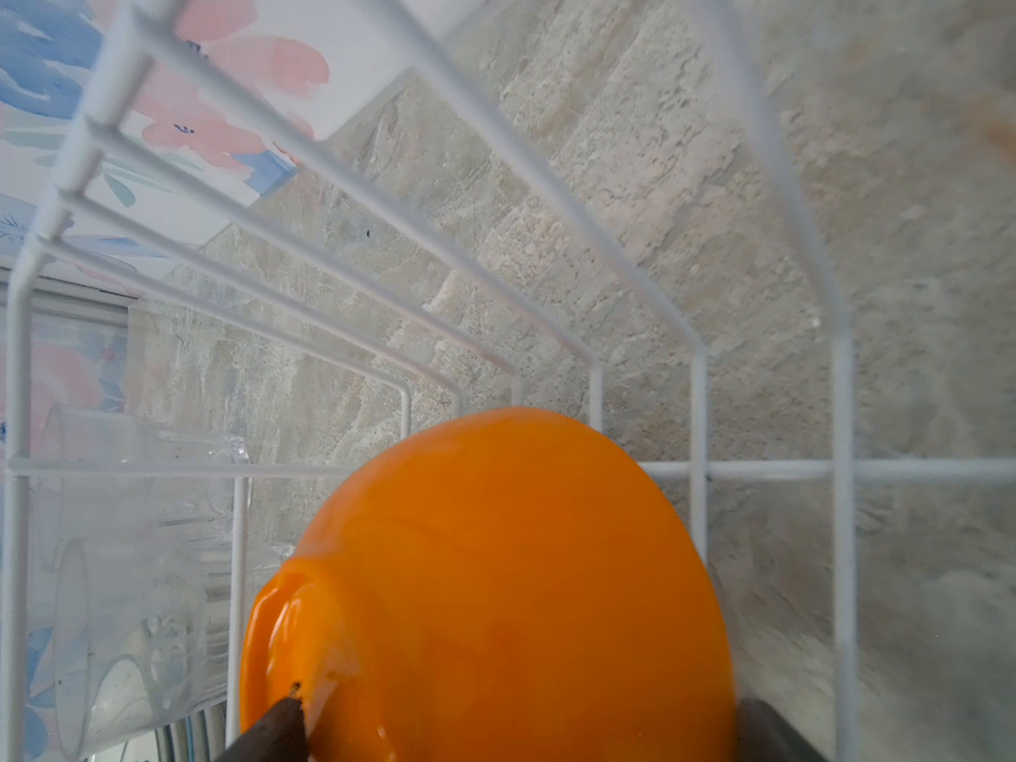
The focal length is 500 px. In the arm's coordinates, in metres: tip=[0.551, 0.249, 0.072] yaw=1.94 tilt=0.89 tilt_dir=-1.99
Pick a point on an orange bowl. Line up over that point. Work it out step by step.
Orange bowl: pixel (500, 612)
Where the gripper would land: (515, 728)
Error right in the picture ≈ 0.013 m (as if seen from straight overhead; perspective puts the point's pixel left of the landing spot)
Error up in the picture ≈ 0.024 m
Picture right, in the arm's axes = (cos(yaw), sin(yaw)) = (cos(1.94), sin(1.94)) = (-0.361, 0.933)
Picture up, in the arm's axes = (-sin(yaw), cos(yaw)) = (-0.933, -0.361)
Move = error right · picture right + error up · picture up = 0.013 · (-0.361, 0.933) + 0.024 · (-0.933, -0.361) = (-0.027, 0.003) m
New position = tip + move = (0.551, 0.249) + (-0.027, 0.003) = (0.524, 0.252) m
Distance to move = √((-0.027)² + 0.003²) = 0.027 m
Lined up already (within 0.02 m)? 0.027 ≥ 0.02, so no
